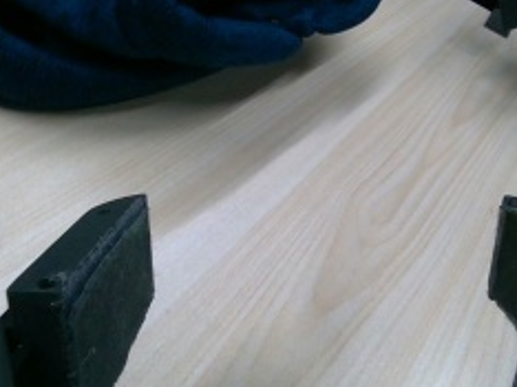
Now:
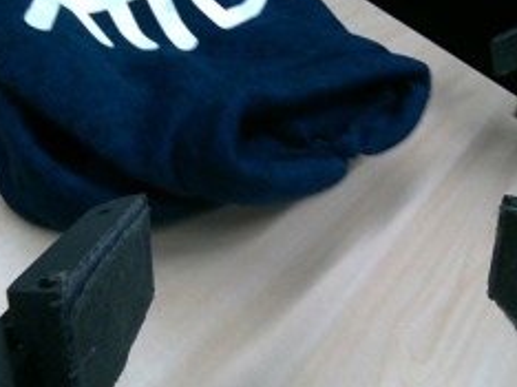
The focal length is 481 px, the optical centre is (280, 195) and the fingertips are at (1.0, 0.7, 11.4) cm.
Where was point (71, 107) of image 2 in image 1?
out of view
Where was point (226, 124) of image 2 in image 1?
out of view
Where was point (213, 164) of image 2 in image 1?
[153, 10]
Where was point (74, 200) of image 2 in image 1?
[25, 65]
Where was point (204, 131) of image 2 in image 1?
out of view
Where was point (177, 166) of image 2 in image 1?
[122, 21]
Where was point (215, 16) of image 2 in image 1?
out of view
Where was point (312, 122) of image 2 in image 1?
[266, 8]
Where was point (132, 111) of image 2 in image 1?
out of view
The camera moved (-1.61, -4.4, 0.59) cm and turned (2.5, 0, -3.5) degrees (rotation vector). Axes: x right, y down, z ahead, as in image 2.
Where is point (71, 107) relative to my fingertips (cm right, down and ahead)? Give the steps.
In image 1: out of view, so can't triangulate
Estimated depth ≈ 15.9 cm
Right of the camera = (x - centre x) · depth / focal length = (71 - 280) · 15.9 / 481 = -6.9 cm
Down from the camera = (y - centre y) · depth / focal length = (107 - 195) · 15.9 / 481 = -2.9 cm
From the fingertips = (right, down, depth) - fingertips = (-6.9, -2.9, 15.9) - (1.0, 0.7, 11.4) = (-7.9, -3.6, 4.5) cm
Would the fingertips close on that exact spot? no
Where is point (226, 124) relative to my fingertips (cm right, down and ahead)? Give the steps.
In image 1: out of view, so can't triangulate
Estimated depth ≈ 15.1 cm
Right of the camera = (x - centre x) · depth / focal length = (226 - 280) · 15.1 / 481 = -1.7 cm
Down from the camera = (y - centre y) · depth / focal length = (124 - 195) · 15.1 / 481 = -2.2 cm
From the fingertips = (right, down, depth) - fingertips = (-1.7, -2.2, 15.1) - (1.0, 0.7, 11.4) = (-2.7, -2.9, 3.7) cm
Would the fingertips close on that exact spot? no
